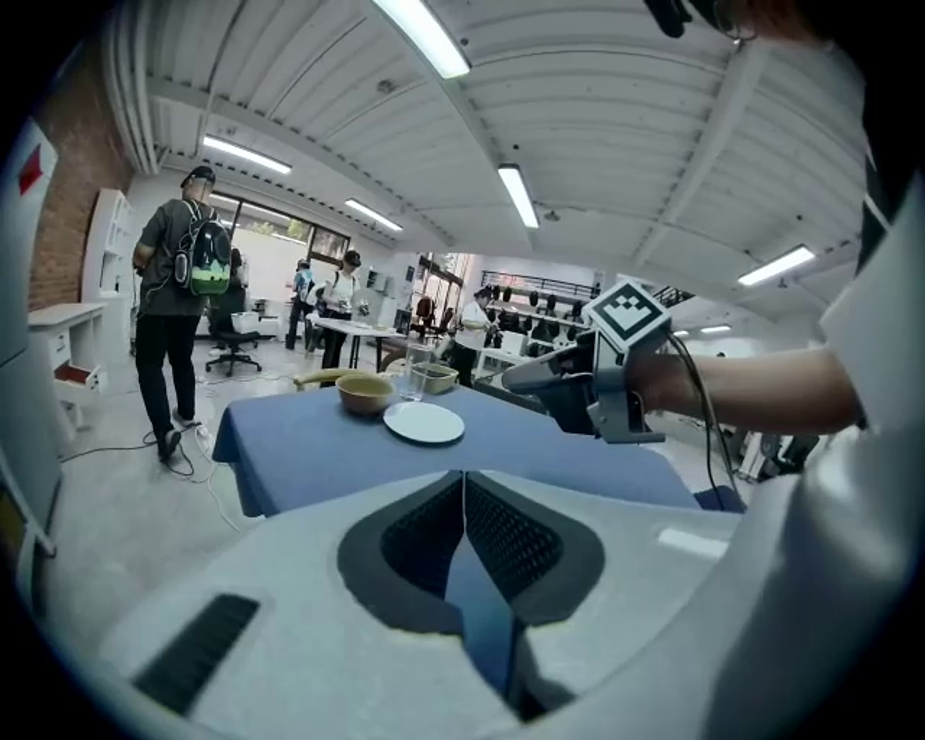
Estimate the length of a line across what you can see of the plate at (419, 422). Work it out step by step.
Physical size ~ 14.9 cm
Edges: (384, 416), (463, 429)
Apparent size = sqrt((463 - 384)**2 + (429 - 416)**2) = 80 px
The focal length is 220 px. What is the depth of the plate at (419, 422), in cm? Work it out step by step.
Depth = focal length * physical size / apparent size = 220 * 14.9 / 80 = 41.0 cm
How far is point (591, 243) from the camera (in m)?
3.12
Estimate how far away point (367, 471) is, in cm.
25.2
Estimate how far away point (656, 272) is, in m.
2.90
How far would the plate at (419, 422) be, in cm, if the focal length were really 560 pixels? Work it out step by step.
Depth = focal length * physical size / apparent size = 560 * 14.9 / 80 = 104.3 cm
